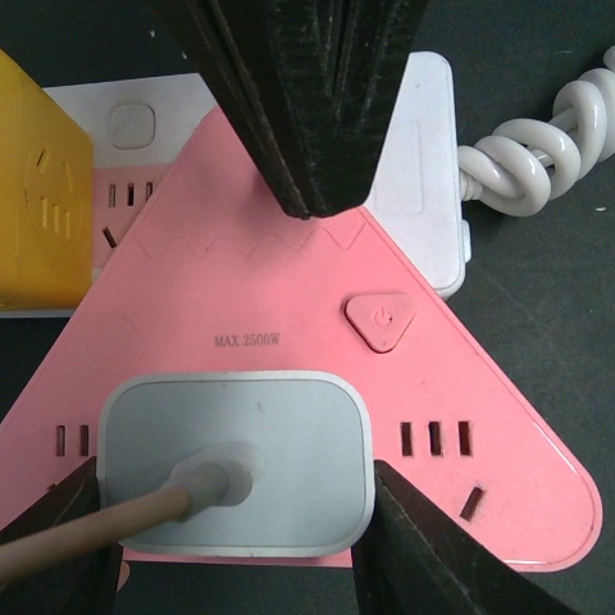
Find the true width of the power button. Report lengths in centimeters. Tell me briefly.

Just about 1.4cm.

Between the white strip at column 422, row 153 and the socket at column 246, row 300, what's the distance? Report lengths in centimeters. Tell me briefly.

roughly 7.6cm

Ranking the socket and the plug by distance from the camera, which comes out farther? Answer in a sentence.

The socket is further.

